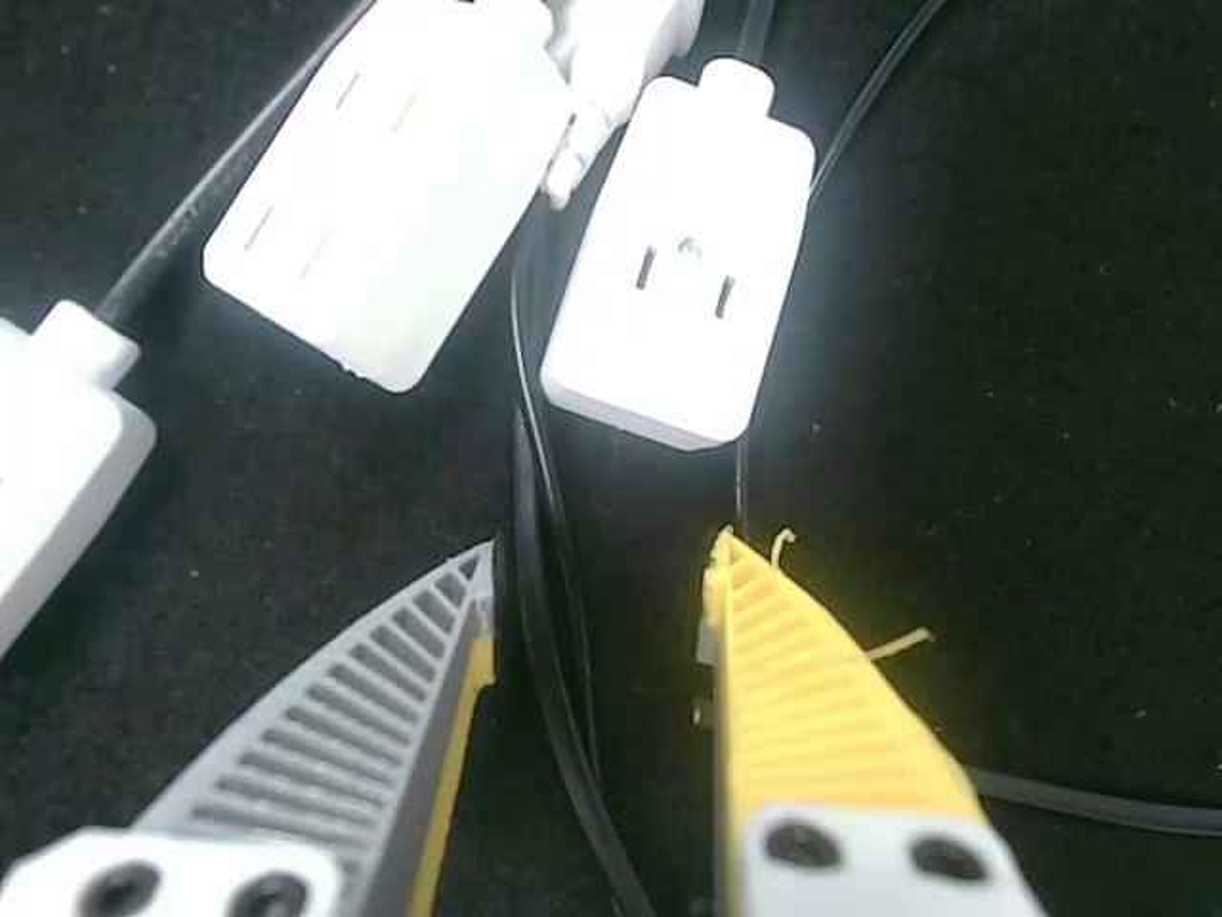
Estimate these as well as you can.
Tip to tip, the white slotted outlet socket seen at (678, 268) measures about 5.9 centimetres.
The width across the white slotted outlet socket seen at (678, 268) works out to 3.1 centimetres.
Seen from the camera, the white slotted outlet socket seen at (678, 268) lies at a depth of 12.6 centimetres.
